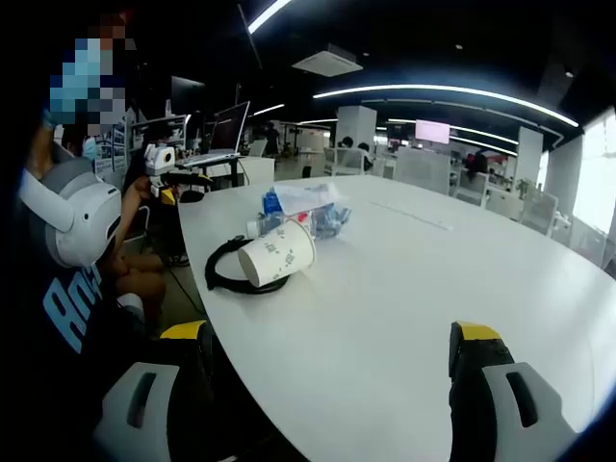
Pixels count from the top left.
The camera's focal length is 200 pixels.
**Question:** From where this photo was taken, how far away is the point at (x=387, y=116)?
**Answer:** 4.59 metres

**Question:** What distance is the point at (x=310, y=311) from the camera at?
**Answer:** 0.23 metres

**Question:** How far into the scene is the point at (x=210, y=269), counting from the camera?
**Answer:** 0.27 metres

**Question:** how far past the point at (x=420, y=186) is the point at (x=262, y=178), depth-wise
**Answer:** 0.65 metres

**Question:** From where this photo was taken, how far away is the point at (x=466, y=199)?
**Answer:** 2.32 metres

